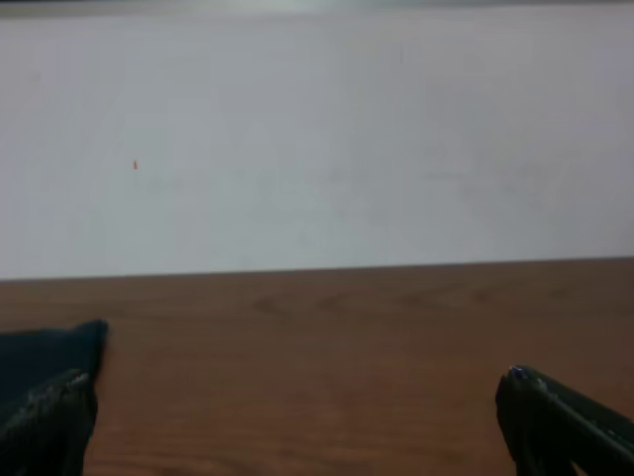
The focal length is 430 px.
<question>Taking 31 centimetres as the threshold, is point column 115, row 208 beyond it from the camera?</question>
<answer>Yes.</answer>
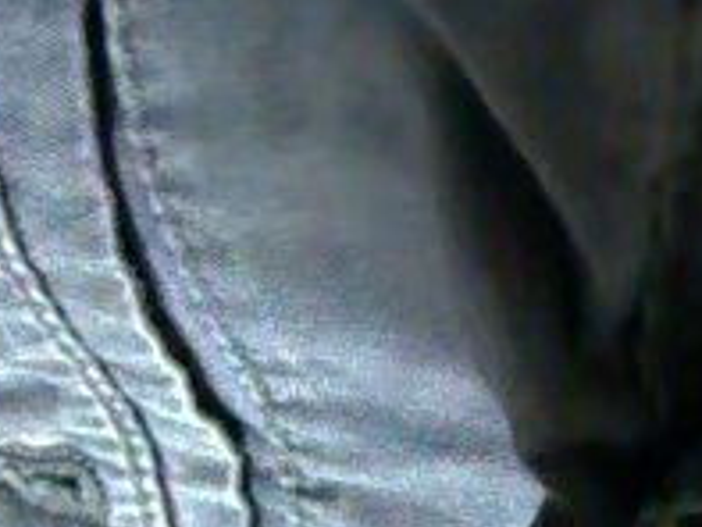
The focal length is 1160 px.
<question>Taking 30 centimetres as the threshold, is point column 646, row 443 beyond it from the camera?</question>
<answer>No.</answer>
